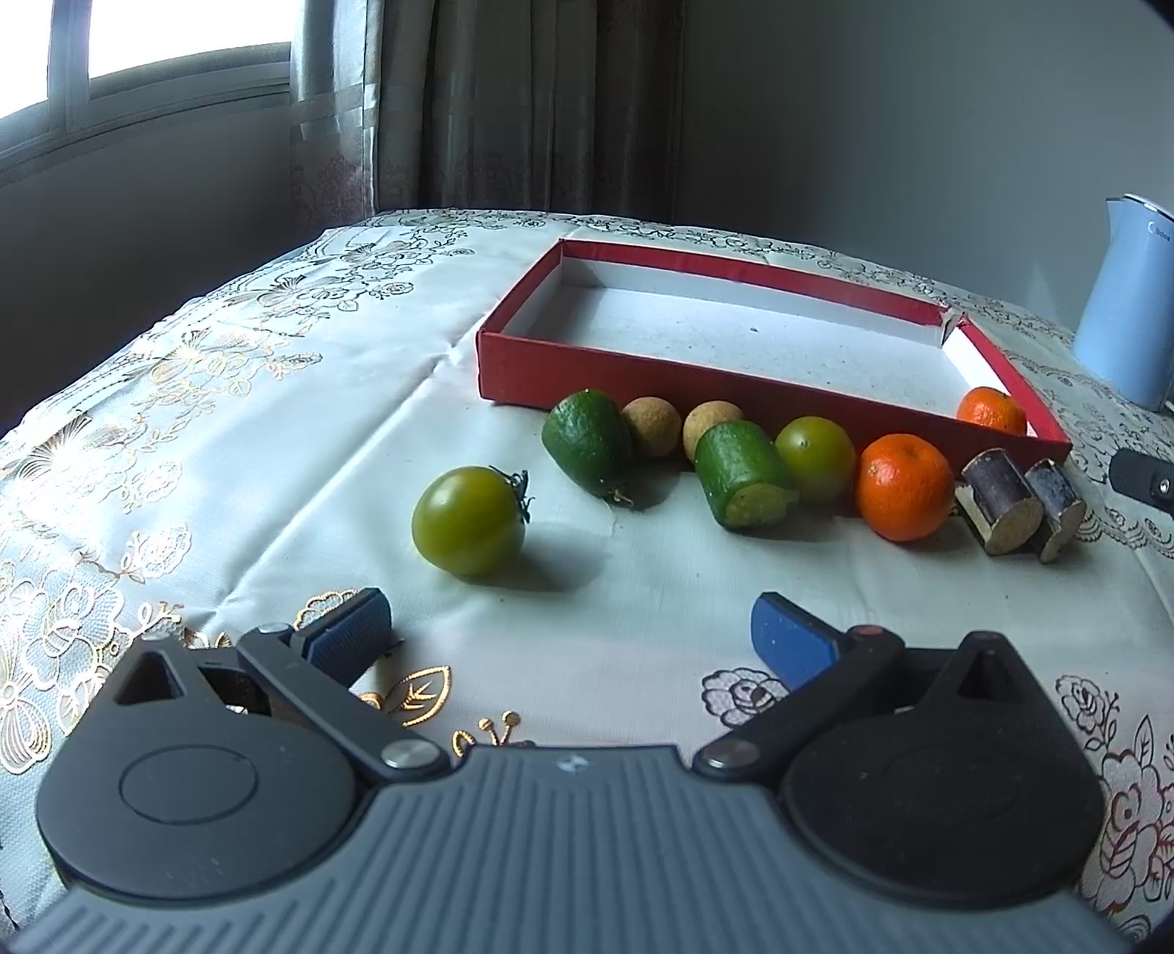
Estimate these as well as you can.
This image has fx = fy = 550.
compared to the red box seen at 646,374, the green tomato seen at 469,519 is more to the left in this shot.
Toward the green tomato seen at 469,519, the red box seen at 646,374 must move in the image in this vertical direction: down.
